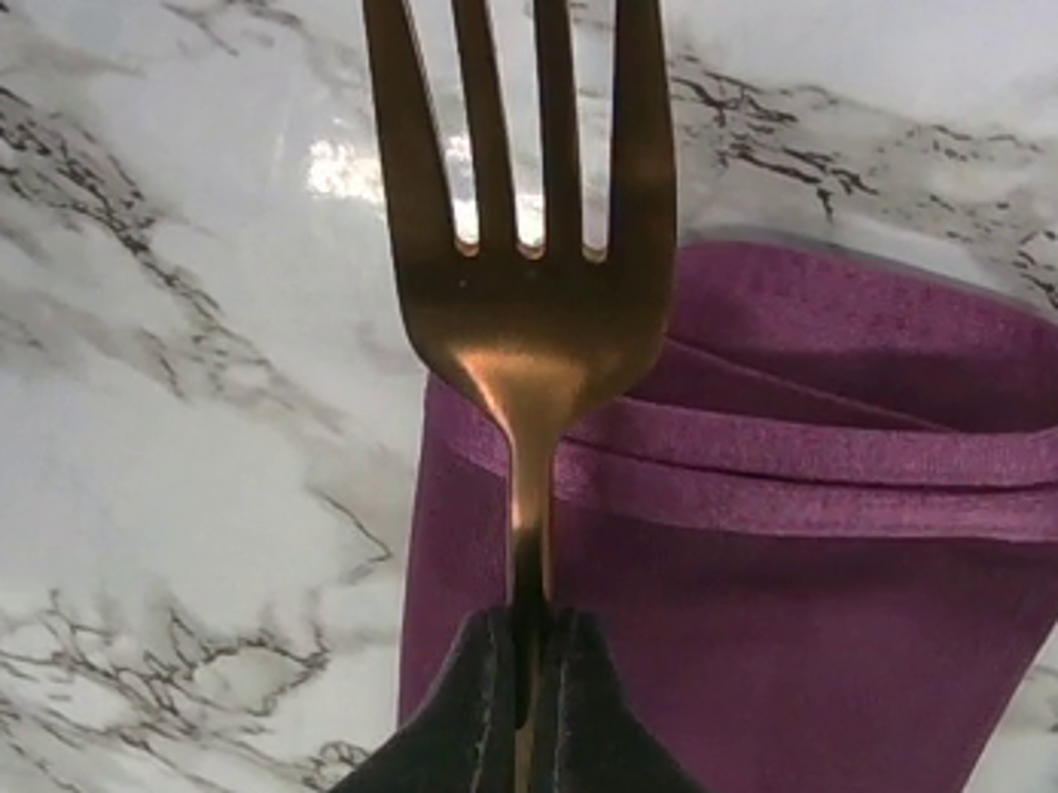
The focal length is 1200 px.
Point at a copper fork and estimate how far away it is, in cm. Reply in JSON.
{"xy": [544, 327], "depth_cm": 11.8}
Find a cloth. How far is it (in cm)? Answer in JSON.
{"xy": [830, 523], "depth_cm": 15.1}
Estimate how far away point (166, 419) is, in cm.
19.5
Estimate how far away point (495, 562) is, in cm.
17.2
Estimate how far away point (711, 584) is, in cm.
15.9
